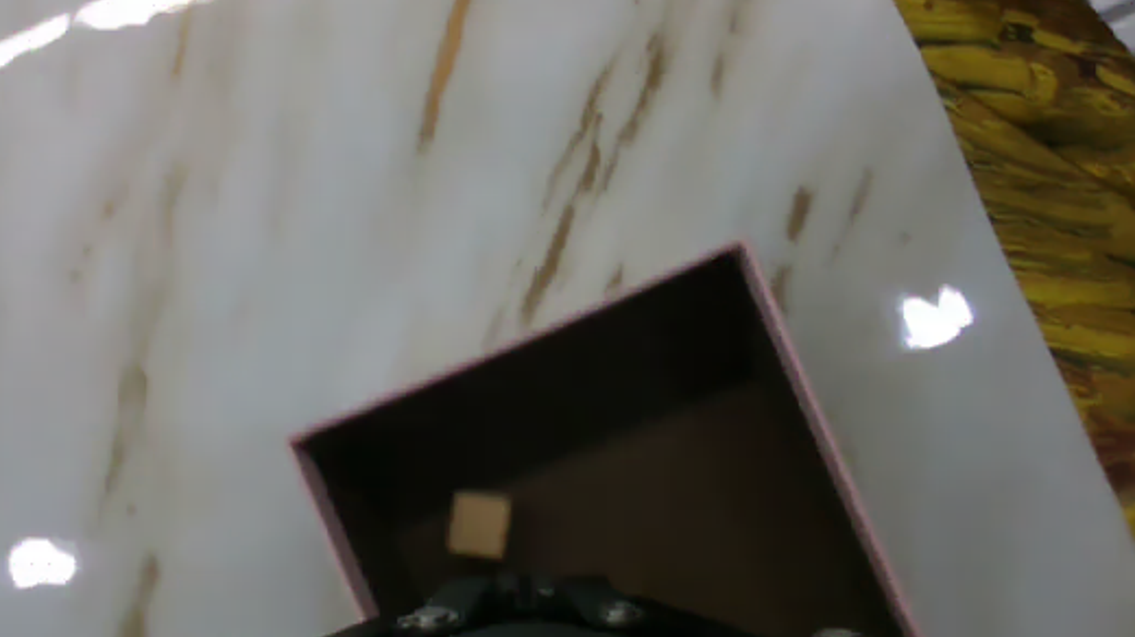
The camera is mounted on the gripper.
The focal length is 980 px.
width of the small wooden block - 2 cm.
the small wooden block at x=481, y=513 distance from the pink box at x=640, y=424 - 6 cm.
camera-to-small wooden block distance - 33 cm.
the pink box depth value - 35 cm.
